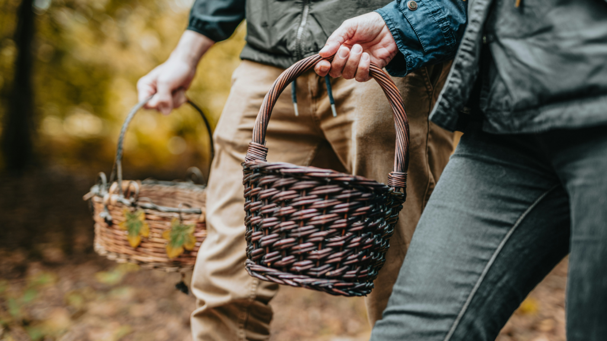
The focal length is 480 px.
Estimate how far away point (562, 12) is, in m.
0.629
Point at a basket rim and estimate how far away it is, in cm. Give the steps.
Pixel: (316, 174)
Edge pixels: (243, 162), (400, 192)
Apparent span = sqrt((400 - 243)^2 + (192 - 162)^2) = 160 px
Real span: about 22.8 cm
Depth = focal length * real span / apparent span = 480 * 22.8 / 160 = 68.4 cm
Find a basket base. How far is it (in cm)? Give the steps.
Pixel: (309, 281)
Edge pixels: (247, 270), (370, 292)
Apparent span = sqrt((370 - 247)^2 + (292 - 270)^2) = 125 px
Real span: about 18.5 cm
Depth = focal length * real span / apparent span = 480 * 18.5 / 125 = 71.0 cm
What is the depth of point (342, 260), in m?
0.712
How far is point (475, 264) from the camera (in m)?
0.695
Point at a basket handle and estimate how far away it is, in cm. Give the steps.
Pixel: (385, 86)
Edge pixels: (264, 102), (408, 131)
Apparent span = sqrt((408 - 264)^2 + (131 - 102)^2) = 147 px
Real span: about 24.5 cm
Depth = focal length * real span / apparent span = 480 * 24.5 / 147 = 80.0 cm
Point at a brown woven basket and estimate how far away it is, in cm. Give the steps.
Pixel: (320, 209)
Edge pixels: (311, 288), (331, 58)
Apparent span = sqrt((331 - 311)^2 + (288 - 58)^2) = 231 px
Real span: about 34.1 cm
Depth = focal length * real span / apparent span = 480 * 34.1 / 231 = 70.9 cm
